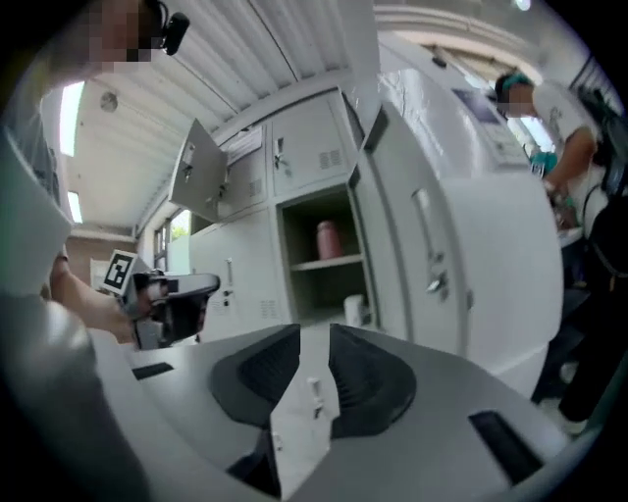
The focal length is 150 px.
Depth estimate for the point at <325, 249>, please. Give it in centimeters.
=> About 49.7 centimeters.
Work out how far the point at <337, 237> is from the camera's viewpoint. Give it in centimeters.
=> About 50.2 centimeters.
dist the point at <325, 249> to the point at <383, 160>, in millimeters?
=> About 322 millimeters.
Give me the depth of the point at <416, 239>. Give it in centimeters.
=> About 19.7 centimeters.
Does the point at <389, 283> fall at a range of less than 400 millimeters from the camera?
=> Yes.
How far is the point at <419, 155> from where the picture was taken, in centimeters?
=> About 15.4 centimeters.
